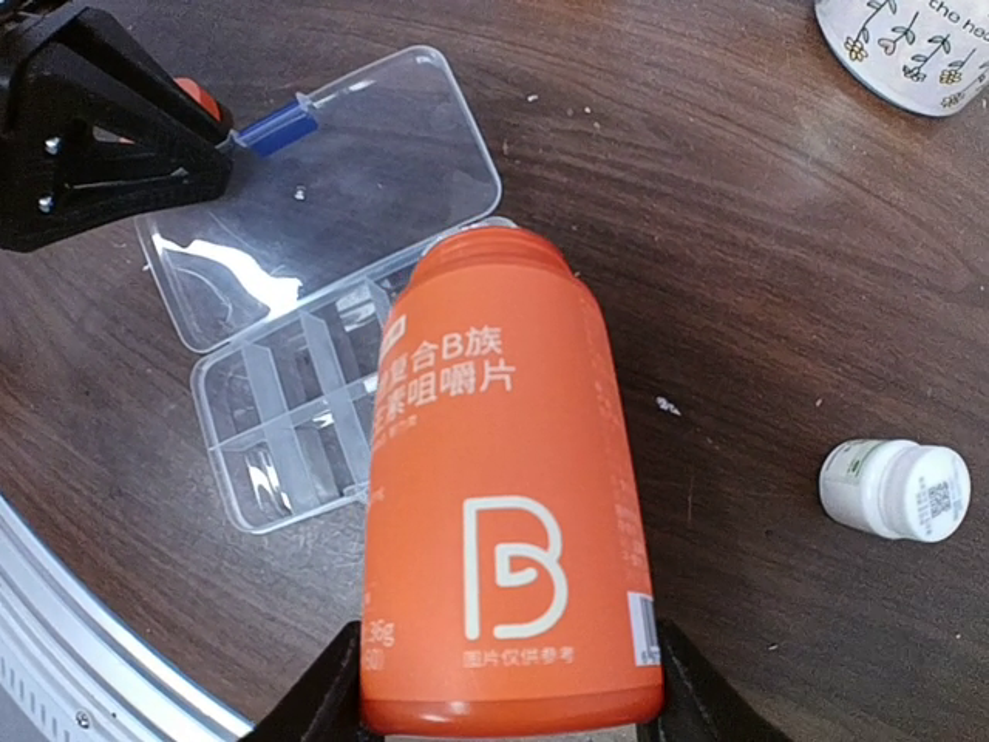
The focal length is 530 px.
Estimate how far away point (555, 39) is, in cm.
18.6
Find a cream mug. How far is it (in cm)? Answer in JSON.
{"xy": [901, 68], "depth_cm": 14.0}
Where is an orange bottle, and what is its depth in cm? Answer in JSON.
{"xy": [510, 625], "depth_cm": 6.4}
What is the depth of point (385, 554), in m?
0.078
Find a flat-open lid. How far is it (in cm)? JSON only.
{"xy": [376, 163], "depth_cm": 18.1}
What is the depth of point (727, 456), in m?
0.157
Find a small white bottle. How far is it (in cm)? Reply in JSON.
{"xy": [884, 487], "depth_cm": 11.3}
